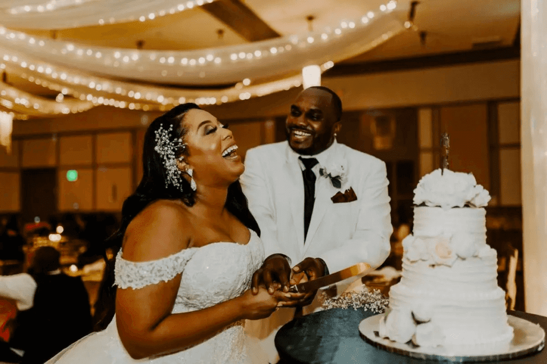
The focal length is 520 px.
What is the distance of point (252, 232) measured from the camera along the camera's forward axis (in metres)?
2.22

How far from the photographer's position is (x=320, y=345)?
165 centimetres

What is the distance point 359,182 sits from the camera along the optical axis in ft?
8.60

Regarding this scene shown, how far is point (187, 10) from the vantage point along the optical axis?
5.84m

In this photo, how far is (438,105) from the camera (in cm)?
841

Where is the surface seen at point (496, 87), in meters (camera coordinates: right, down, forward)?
(3.49, -1.48, 8.12)

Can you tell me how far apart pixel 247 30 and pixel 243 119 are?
337 centimetres

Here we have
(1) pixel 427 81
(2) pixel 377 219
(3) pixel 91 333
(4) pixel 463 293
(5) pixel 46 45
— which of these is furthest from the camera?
(1) pixel 427 81

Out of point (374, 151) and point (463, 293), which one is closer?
point (463, 293)

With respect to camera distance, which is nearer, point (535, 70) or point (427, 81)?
point (535, 70)

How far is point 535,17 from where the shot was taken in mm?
2898

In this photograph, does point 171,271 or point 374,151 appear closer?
point 171,271

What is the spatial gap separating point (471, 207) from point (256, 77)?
3.62m

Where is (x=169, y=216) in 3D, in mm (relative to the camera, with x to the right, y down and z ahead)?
(-358, 118, 1781)

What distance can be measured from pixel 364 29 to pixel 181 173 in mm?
2930

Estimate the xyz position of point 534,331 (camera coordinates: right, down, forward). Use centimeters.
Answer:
(85, 49, 169)

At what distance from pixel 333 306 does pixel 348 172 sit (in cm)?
69

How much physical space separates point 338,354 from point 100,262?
5403mm

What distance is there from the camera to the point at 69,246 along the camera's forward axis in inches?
282

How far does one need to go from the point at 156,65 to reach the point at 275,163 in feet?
7.85

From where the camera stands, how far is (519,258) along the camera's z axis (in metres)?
6.91

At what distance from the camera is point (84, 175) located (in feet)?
37.0

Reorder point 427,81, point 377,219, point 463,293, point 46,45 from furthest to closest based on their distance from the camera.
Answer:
point 427,81 → point 46,45 → point 377,219 → point 463,293
